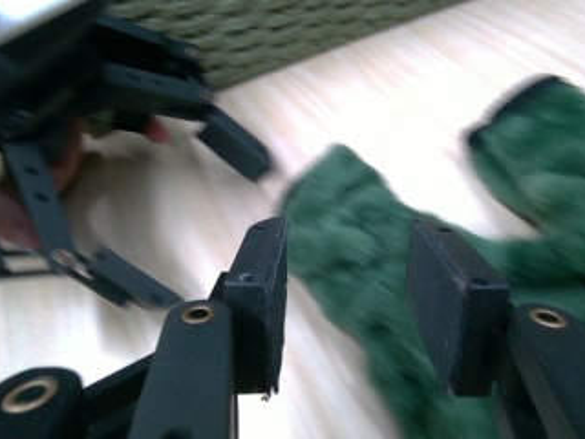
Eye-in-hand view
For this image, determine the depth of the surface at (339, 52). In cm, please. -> 27.9 centimetres.
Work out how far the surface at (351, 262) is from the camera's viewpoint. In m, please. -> 0.153 metres.
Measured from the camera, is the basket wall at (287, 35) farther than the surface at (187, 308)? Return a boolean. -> True
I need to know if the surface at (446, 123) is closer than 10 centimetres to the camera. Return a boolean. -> False
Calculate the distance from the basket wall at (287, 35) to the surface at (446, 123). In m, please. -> 0.117 metres.
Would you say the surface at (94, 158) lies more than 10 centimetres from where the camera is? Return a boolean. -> True
